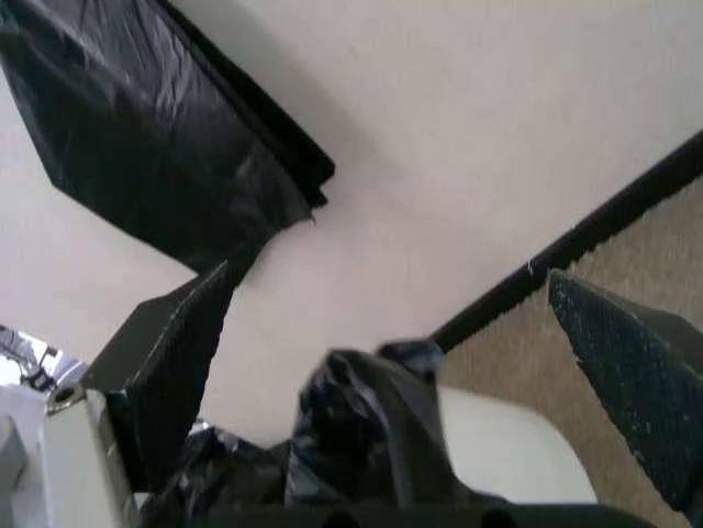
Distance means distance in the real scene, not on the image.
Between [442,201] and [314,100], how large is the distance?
0.216 metres

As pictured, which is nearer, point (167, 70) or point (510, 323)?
point (167, 70)

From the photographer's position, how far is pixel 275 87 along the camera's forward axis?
1.417ft

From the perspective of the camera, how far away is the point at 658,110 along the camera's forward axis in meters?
0.428

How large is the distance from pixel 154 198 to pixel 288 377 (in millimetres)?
432

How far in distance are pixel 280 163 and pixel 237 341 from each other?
42.4 centimetres

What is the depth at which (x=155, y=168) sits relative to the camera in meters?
0.446

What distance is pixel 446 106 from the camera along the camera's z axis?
0.435 metres

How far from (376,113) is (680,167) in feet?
1.345

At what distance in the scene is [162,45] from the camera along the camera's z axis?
34.1 centimetres

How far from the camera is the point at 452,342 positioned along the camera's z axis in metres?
0.703

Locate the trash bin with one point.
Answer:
[499,446]

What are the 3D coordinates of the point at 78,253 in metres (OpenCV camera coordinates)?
(-0.458, -0.017, 0.604)

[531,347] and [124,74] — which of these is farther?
[531,347]

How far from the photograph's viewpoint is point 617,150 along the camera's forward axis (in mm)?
460

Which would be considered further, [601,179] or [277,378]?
[277,378]

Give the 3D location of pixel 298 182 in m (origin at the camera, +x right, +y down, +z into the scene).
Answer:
(-0.055, -0.071, 0.403)

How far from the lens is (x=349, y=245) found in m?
0.577
